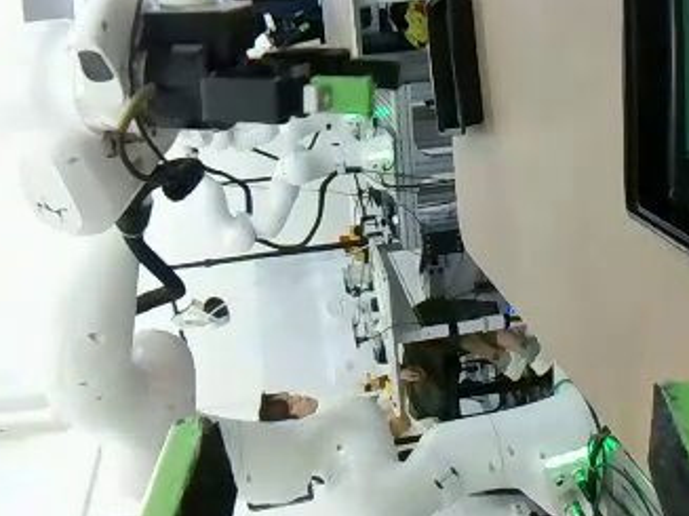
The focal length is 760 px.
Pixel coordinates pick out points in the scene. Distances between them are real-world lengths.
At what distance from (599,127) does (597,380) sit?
0.23m

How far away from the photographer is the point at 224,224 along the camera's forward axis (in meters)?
2.94

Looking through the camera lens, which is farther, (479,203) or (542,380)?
(542,380)

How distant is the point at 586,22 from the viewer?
0.57 m

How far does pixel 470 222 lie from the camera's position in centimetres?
105.5

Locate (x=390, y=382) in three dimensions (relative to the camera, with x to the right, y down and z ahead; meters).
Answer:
(0.163, 0.454, 2.765)

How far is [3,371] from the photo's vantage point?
445.8 cm

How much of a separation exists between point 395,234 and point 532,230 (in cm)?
216.8

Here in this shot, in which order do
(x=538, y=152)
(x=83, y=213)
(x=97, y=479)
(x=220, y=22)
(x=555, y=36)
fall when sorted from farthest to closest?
(x=97, y=479)
(x=538, y=152)
(x=555, y=36)
(x=83, y=213)
(x=220, y=22)

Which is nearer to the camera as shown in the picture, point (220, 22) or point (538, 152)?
point (220, 22)

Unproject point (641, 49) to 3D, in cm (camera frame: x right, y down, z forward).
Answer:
(18.2, -13.0, 43.6)

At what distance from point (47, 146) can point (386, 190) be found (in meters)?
2.22

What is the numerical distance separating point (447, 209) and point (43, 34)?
7.888 ft

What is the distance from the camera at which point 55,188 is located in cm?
54.8

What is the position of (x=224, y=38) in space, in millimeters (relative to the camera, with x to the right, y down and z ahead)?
(-83, -144, 493)

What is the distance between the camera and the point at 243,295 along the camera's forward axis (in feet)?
9.91

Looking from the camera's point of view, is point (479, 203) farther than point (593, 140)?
Yes

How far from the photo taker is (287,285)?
2.92 m

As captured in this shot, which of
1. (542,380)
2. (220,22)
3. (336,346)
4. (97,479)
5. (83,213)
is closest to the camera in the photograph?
(220,22)

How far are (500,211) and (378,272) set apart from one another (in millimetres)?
1930

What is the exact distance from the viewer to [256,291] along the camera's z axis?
295.8cm

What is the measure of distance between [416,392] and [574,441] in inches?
85.30

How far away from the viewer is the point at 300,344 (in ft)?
8.96
